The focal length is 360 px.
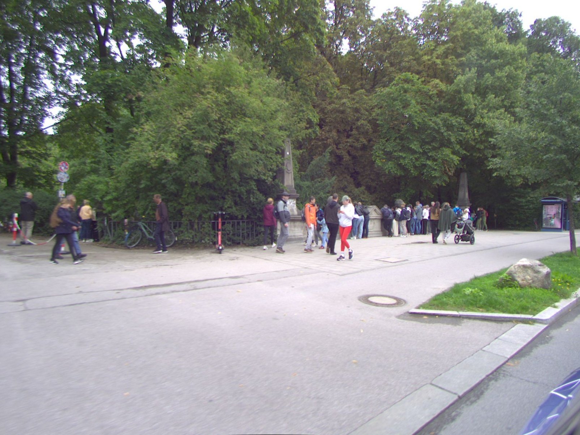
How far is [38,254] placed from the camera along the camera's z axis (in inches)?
363

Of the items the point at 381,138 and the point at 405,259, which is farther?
the point at 381,138

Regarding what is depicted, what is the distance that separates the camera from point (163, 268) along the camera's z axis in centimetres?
784

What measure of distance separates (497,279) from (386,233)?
1226 centimetres

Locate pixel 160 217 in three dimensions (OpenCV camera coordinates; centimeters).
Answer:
(-392, 0, 1065)

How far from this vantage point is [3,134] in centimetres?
2008

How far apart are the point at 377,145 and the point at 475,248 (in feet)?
44.7

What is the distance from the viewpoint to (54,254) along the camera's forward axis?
8.80 m

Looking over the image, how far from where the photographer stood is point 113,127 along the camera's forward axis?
580 inches

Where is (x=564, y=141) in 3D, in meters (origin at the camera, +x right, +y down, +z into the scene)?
(8.06, -2.16, 10.96)

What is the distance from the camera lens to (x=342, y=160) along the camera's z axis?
2807 centimetres

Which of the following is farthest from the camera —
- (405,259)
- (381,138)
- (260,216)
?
(381,138)

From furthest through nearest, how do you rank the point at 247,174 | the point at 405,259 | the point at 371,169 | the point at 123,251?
the point at 371,169 > the point at 247,174 > the point at 123,251 > the point at 405,259

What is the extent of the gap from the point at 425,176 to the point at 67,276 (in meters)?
22.8

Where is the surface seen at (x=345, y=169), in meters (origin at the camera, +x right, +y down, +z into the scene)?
(4.64, -3.84, 30.31)

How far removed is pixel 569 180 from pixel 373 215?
841 centimetres

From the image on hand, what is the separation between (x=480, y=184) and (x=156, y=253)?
3322 cm

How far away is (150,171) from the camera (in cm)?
1216

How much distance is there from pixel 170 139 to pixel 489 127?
71.7ft

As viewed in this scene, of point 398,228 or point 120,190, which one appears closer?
point 120,190

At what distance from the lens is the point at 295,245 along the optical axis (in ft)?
41.6

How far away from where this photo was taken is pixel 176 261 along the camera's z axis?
884 centimetres
